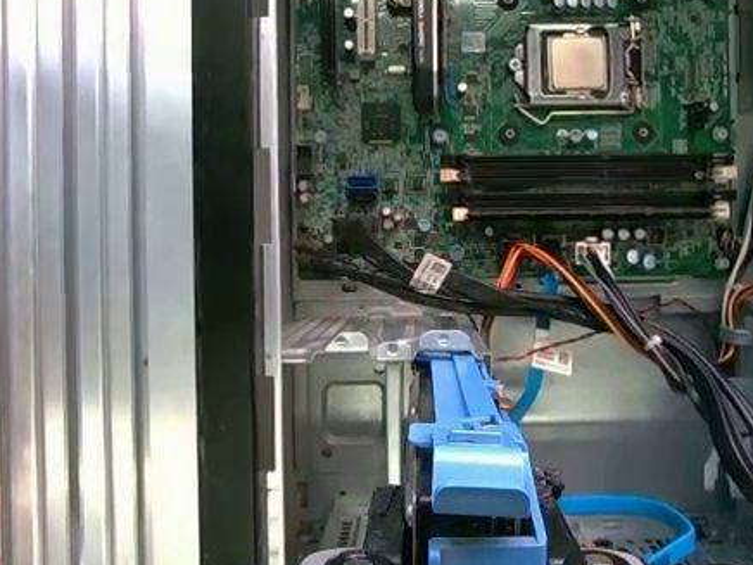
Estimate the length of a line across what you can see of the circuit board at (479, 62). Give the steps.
Physical size ≈ 24.2 cm
Endpoints: (294, 62), (727, 62)
Apparent size = 727 − 294 = 433 px
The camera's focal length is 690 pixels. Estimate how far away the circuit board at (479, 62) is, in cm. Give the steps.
Depth = focal length × physical size / apparent size = 690 × 24.2 / 433 = 38.6 cm
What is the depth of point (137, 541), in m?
0.398
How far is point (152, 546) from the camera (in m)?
0.398
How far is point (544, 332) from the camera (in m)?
0.341
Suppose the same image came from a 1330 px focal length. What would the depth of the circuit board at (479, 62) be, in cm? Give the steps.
Depth = focal length × physical size / apparent size = 1330 × 24.2 / 433 = 74.3 cm
